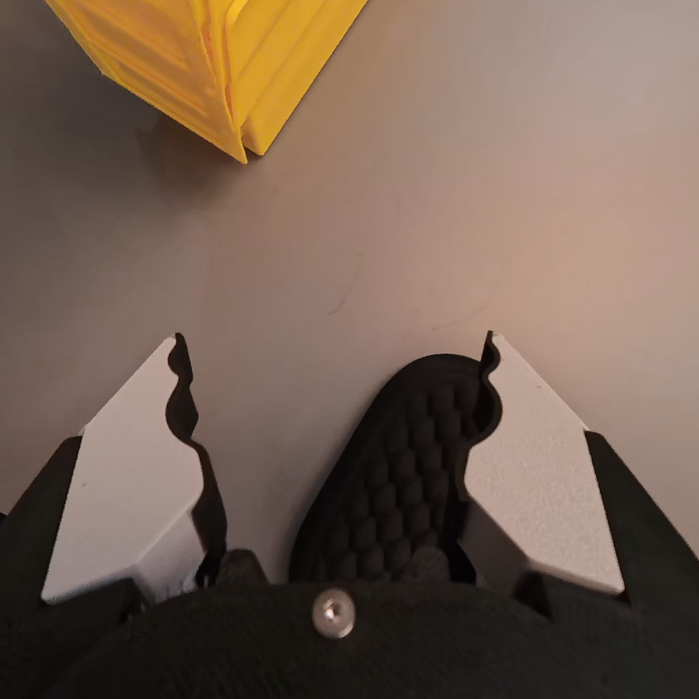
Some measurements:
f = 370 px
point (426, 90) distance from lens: 9.5 inches
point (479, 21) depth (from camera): 9.7 inches
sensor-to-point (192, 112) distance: 7.0 inches
